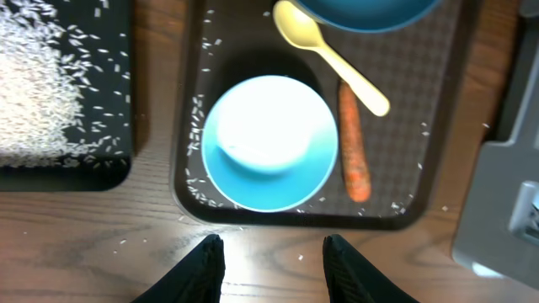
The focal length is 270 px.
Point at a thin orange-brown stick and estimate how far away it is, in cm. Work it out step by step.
Pixel: (354, 160)
Opposite edges: (341, 82), (361, 201)
Size in the image = √((361 - 341)² + (201 - 82)²) = 121 px
Actual size ≈ 12.8 cm
Distance = focal length × actual size / size in the image = 270 × 12.8 / 121 = 28.6 cm
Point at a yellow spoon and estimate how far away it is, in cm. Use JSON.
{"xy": [298, 28], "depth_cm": 25.9}
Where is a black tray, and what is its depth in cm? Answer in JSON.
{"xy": [234, 43], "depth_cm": 25.8}
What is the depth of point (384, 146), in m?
0.314
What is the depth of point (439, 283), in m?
0.378
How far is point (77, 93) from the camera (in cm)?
23.8
